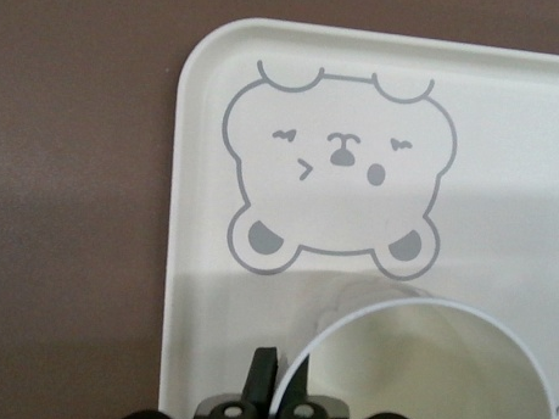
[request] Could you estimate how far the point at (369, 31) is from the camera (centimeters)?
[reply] 20.7cm
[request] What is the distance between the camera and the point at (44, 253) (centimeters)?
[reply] 19.8cm
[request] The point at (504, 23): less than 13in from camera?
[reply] yes
